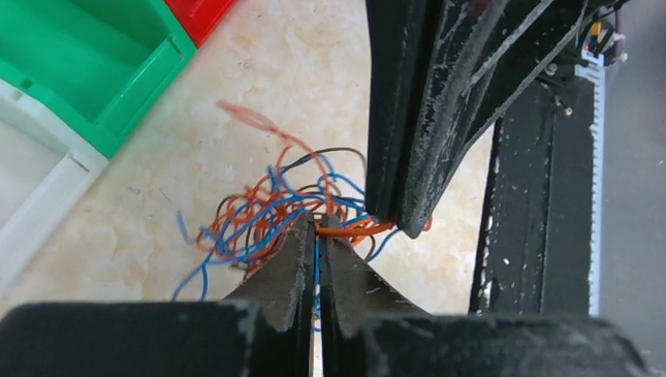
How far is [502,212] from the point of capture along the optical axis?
453 mm

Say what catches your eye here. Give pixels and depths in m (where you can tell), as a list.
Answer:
- cables (276, 212)
- green bin (29, 36): 0.367 m

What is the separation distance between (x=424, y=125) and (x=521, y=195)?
406 mm

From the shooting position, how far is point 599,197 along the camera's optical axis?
0.487 meters

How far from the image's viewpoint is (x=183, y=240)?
0.360 metres

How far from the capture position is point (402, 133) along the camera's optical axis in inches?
3.98

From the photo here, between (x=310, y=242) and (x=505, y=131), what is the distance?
0.418 metres

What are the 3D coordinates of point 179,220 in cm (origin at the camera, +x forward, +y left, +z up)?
(36.4, 12.7, -2.6)

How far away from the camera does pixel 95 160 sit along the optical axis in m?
0.324

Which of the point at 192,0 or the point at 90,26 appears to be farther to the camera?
the point at 192,0

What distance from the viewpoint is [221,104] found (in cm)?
40.2

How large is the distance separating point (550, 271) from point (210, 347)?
0.473 m

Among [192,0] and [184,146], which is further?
[192,0]

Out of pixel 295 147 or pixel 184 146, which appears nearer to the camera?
pixel 184 146

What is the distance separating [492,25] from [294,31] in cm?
39.0

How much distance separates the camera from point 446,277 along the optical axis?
41.8cm

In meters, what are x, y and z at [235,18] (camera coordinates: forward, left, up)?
(0.430, 0.096, 0.169)

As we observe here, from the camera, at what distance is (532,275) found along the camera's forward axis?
1.443 ft
